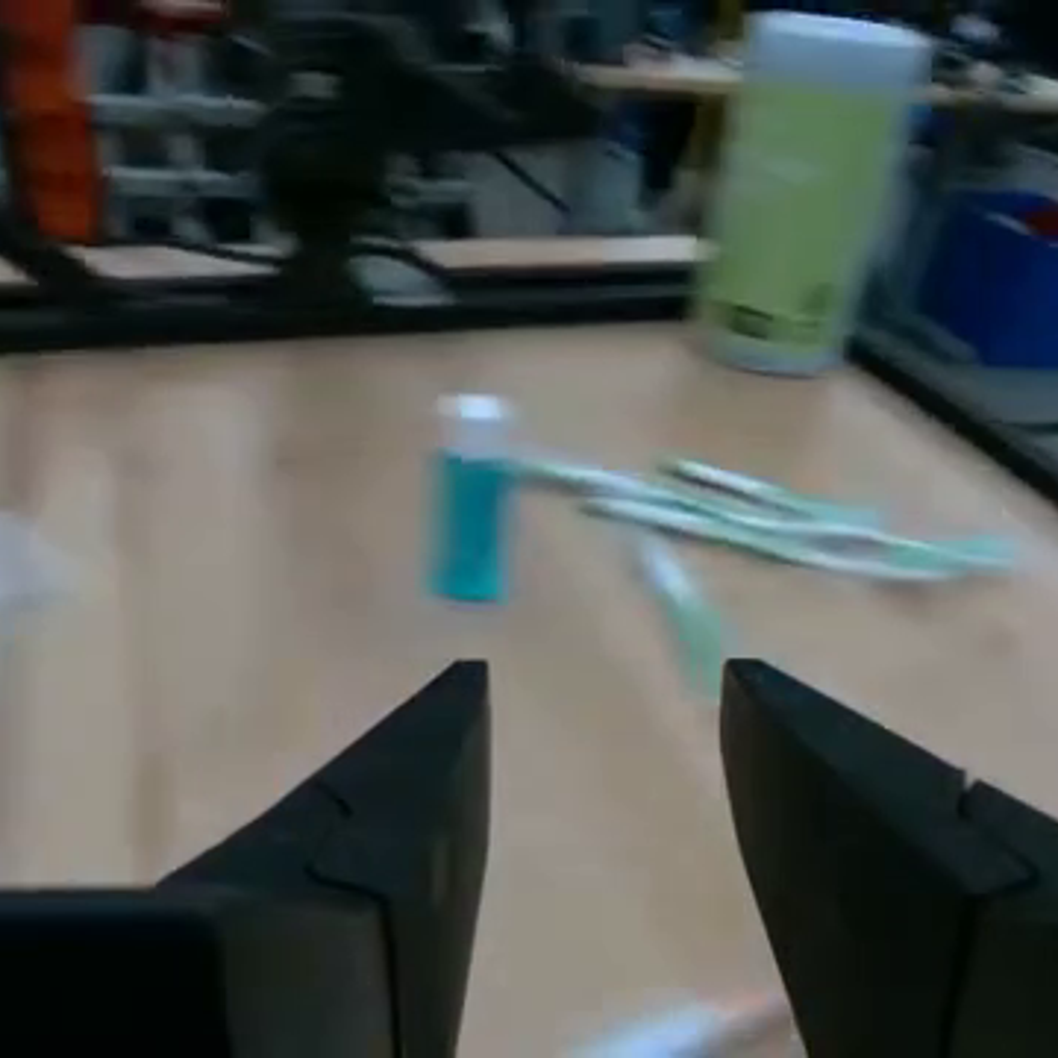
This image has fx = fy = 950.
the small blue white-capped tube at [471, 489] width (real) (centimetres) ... 3.3
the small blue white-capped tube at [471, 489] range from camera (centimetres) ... 39.5
